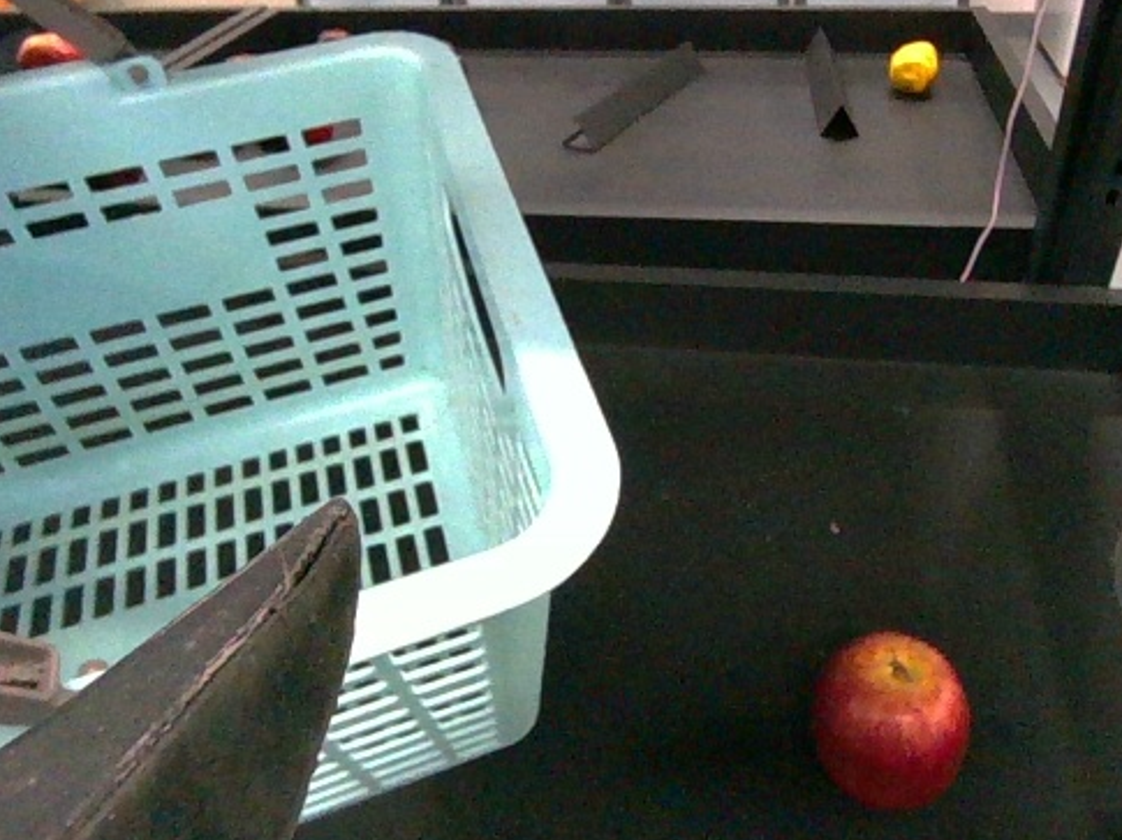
Q1. is the apple at (894,716) thinner than 10 centimeters across
A1. Yes

Q2. Report the point-to-point distance between the yellow fruit at (912,65) and the apple at (894,716). Answer in cm.
A2. 102.7 centimeters

Q3. Camera-wise, the yellow fruit at (912,65) or the apple at (894,716), which is closer?
A3. The apple

